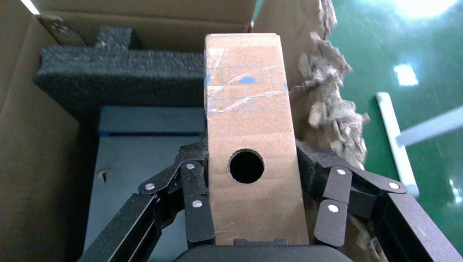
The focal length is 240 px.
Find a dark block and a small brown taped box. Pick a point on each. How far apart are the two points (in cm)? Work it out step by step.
Dark block: at (110, 73), depth: about 29.2 cm
Small brown taped box: at (256, 204), depth: about 12.0 cm
Offset across the image: about 19.7 cm
Depth offset = 29.2 - 12.0 = 17.2 cm
Straight-line distance = sqrt(offset across the image^2 + depth offset^2) = sqrt(19.7^2 + 17.2^2) = 26.2 cm
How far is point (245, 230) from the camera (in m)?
0.116
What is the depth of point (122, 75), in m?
0.295
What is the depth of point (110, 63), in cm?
29.5
